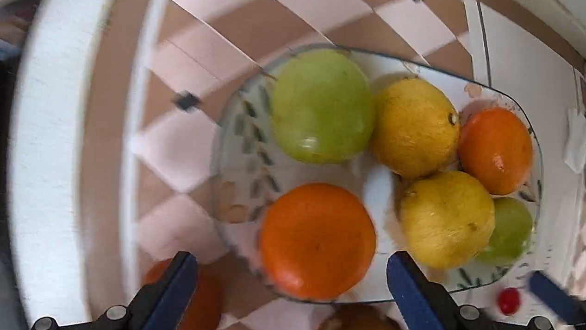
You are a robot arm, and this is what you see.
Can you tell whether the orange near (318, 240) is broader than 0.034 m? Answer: yes
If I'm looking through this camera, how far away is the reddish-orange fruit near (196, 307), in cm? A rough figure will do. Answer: 14 cm
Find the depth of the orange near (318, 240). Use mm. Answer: 133 mm
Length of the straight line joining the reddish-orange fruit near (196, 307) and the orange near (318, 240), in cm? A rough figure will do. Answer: 8 cm
